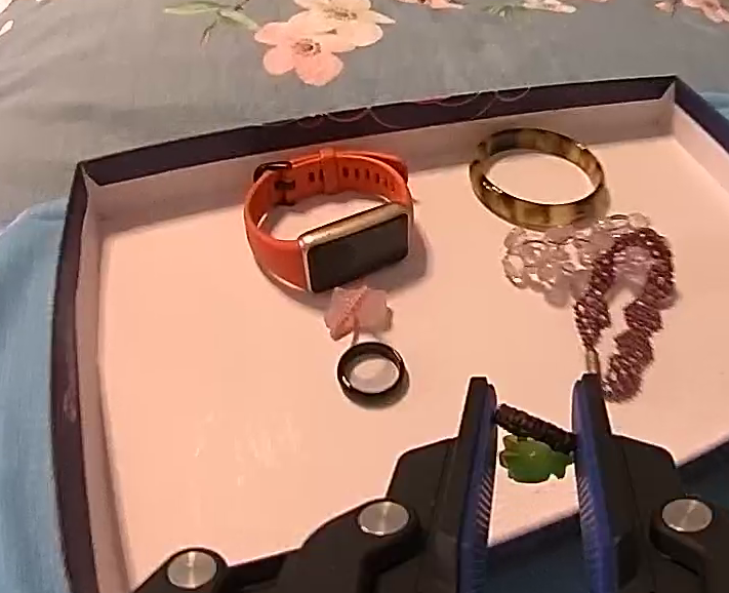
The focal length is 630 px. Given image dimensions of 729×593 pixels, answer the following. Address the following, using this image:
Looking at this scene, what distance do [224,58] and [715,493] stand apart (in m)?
0.425

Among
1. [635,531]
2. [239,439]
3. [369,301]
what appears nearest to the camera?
[635,531]

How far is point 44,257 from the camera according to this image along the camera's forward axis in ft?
0.806

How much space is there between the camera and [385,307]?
0.731 ft

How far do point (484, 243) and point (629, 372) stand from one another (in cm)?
7.9

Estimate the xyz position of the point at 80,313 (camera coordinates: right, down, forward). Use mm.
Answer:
(-103, 8, 210)

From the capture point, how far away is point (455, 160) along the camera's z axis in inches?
11.10

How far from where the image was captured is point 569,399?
199mm

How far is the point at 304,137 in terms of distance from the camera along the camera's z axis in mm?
261

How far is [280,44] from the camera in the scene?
0.464 meters

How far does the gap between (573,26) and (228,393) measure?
526mm

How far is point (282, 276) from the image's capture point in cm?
23.1

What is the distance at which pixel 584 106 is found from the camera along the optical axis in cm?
28.7

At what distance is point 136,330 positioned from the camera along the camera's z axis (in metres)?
0.222

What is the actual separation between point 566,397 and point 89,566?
15.6cm

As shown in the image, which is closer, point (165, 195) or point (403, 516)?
point (403, 516)

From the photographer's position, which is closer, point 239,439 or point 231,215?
point 239,439

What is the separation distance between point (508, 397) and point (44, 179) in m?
0.341

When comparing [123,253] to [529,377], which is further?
[123,253]

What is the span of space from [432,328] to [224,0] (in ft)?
1.338

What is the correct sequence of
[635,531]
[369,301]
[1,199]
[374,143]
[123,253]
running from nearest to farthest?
[635,531] → [369,301] → [123,253] → [374,143] → [1,199]

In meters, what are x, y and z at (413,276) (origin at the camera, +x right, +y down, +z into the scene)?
(0.018, -0.008, 0.237)

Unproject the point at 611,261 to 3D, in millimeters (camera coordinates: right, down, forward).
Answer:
(93, -13, 226)
